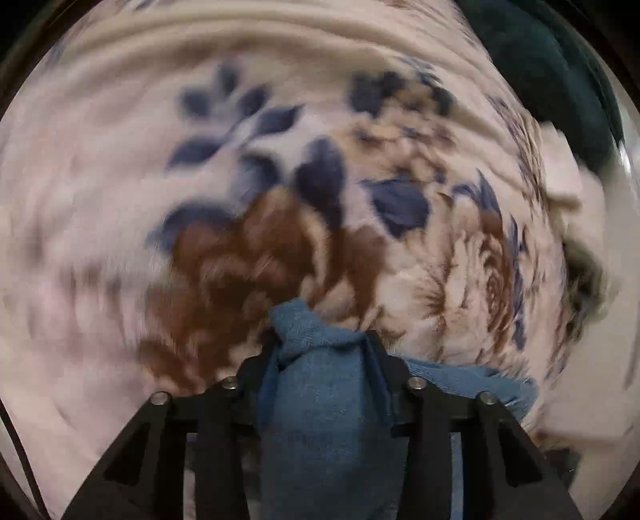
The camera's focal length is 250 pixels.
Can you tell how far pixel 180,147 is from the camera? About 9 cm.
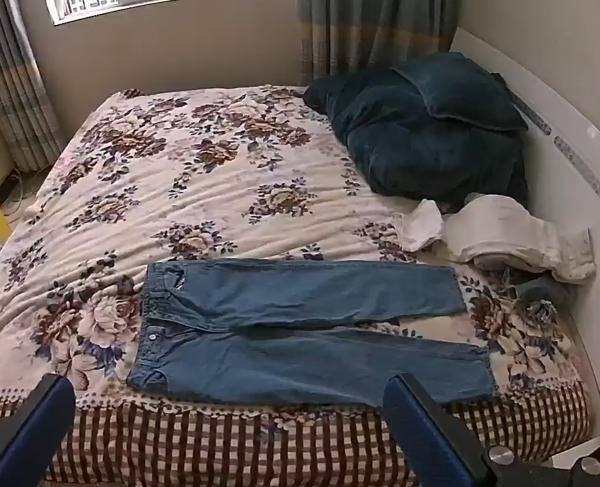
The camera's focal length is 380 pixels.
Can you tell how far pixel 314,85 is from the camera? About 164 cm.
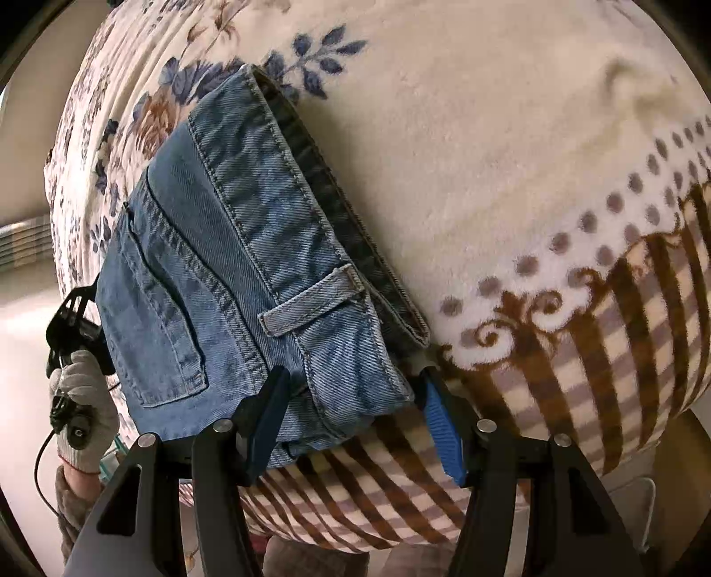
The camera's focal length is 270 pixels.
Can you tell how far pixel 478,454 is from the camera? About 6 cm.
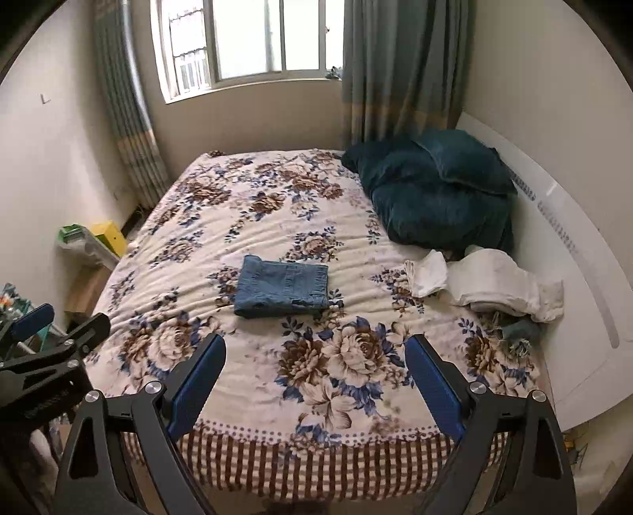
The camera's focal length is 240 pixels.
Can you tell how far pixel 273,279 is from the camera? About 82 cm.
